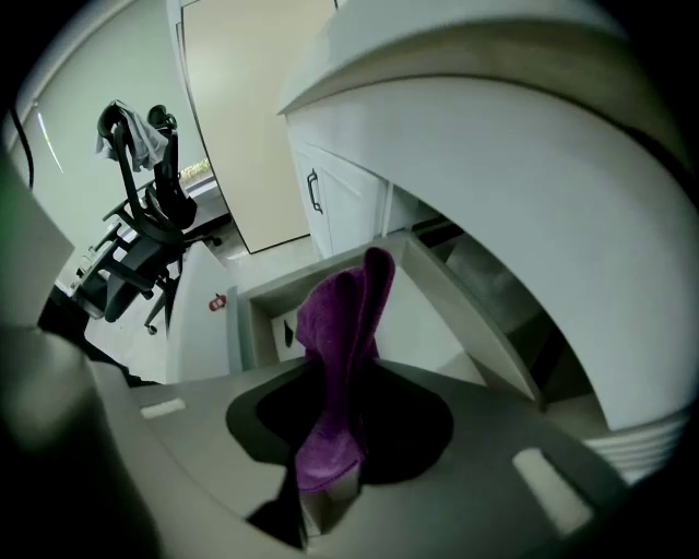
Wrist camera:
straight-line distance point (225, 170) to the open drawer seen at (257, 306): 40.1 in
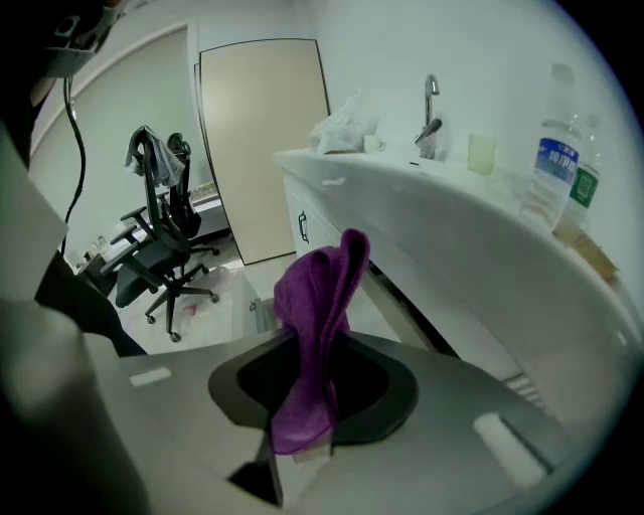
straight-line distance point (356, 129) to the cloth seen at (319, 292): 30.4 in
